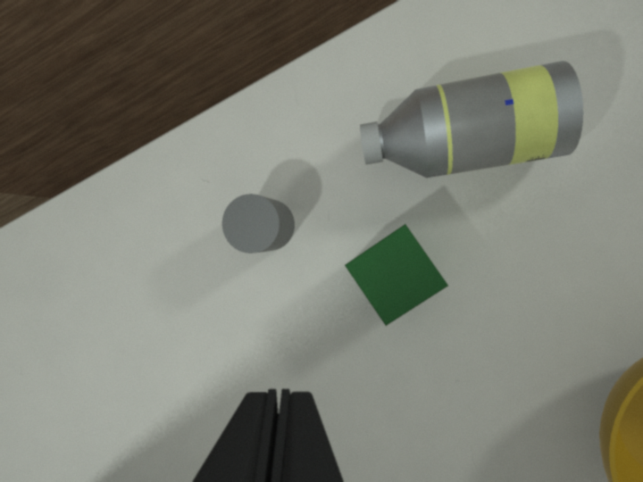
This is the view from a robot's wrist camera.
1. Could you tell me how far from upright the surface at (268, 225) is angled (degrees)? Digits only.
90
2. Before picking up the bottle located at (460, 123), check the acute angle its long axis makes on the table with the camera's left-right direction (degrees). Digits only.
8
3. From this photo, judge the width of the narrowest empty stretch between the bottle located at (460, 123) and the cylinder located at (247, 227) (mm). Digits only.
73
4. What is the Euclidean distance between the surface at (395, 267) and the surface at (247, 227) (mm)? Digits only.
112
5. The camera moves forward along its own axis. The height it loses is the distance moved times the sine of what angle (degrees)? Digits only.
80
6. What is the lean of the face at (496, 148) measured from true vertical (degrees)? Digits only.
44
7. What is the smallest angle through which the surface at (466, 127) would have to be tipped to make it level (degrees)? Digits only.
13
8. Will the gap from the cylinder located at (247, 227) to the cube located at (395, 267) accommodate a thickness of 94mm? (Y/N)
N
